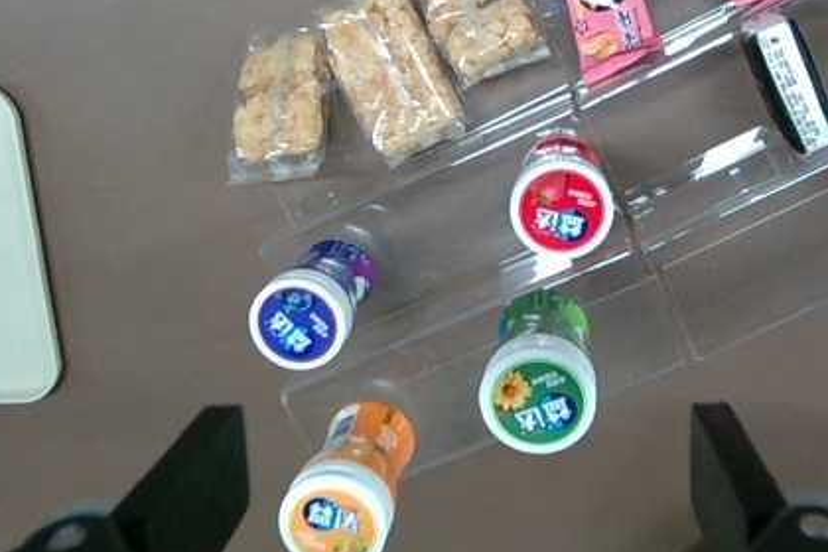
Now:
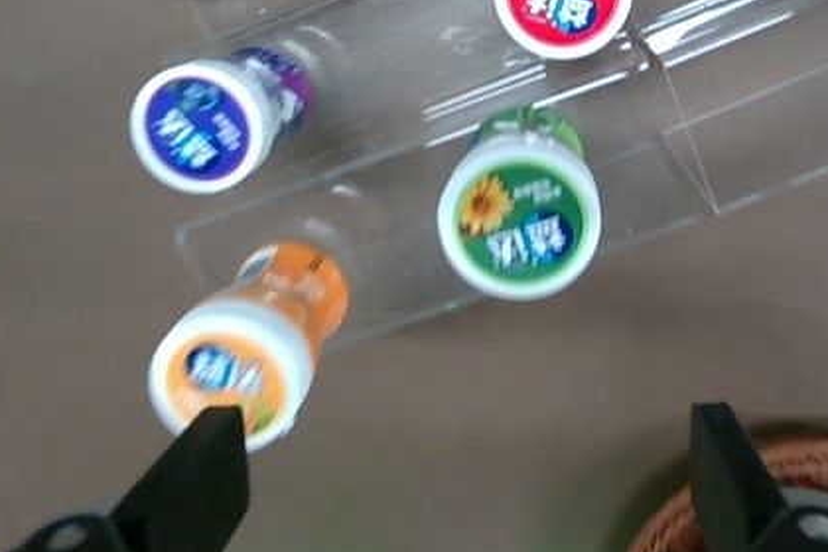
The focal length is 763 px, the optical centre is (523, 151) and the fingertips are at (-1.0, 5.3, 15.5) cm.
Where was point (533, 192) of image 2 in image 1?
[545, 381]
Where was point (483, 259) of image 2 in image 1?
[514, 427]
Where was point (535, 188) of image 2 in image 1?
[546, 377]
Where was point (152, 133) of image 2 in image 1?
[264, 328]
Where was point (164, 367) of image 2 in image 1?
[288, 515]
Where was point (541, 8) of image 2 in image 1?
[546, 225]
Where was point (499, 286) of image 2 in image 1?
[527, 445]
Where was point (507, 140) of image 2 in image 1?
[524, 343]
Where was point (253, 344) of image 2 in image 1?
[351, 496]
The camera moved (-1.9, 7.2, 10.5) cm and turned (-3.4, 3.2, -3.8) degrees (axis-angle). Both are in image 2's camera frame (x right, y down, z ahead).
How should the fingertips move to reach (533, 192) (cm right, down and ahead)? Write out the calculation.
In image 1: (545, 381)
Lens distortion: small
Corrected for the turn = (545, 381) rotated by (3.4, -3.2, 3.8) degrees = (489, 332)
Disparity in y = 332 - 192 = 140 px
Pixels from centre = 332 - 151 = 181 px
Depth = (focal length · move down - pixels from centre · move ahead) / disparity = (763 · 7.2 - 181 · 10.5) / 140 = (5493.6 - 1900.5) / 140 = 3593.1 / 140 = 25.7 cm
Right of the camera = (x - centre x) · depth / focal length = (533 - 523) · 25.7 / 763 = 0.3 cm
Down from the camera = (y - centre y) · depth / focal length = (192 - 151) · 25.7 / 763 = 1.4 cm
From the fingertips = (right, down, depth) - fingertips = (0.3, 1.4, 25.7) - (-1.0, 5.3, 15.5) = (1.3, -3.9, 10.2) cm
Between the fingers? no
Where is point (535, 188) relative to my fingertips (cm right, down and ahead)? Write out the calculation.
In image 1: (546, 377)
Lens distortion: small
Corrected for the turn = (546, 377) rotated by (3.4, -3.2, 3.8) degrees = (490, 328)
Disparity in y = 328 - 188 = 140 px
Pixels from centre = 328 - 151 = 177 px
Depth = (focal length · move down - pixels from centre · move ahead) / disparity = (763 · 7.2 - 177 · 10.5) / 140 = (5493.6 - 1858.5) / 140 = 3635.1 / 140 = 26.0 cm
Right of the camera = (x - centre x) · depth / focal length = (535 - 523) · 26.0 / 763 = 0.4 cm
Down from the camera = (y - centre y) · depth / focal length = (188 - 151) · 26.0 / 763 = 1.3 cm
From the fingertips = (right, down, depth) - fingertips = (0.4, 1.3, 26.0) - (-1.0, 5.3, 15.5) = (1.4, -4.0, 10.5) cm
Between the fingers? no
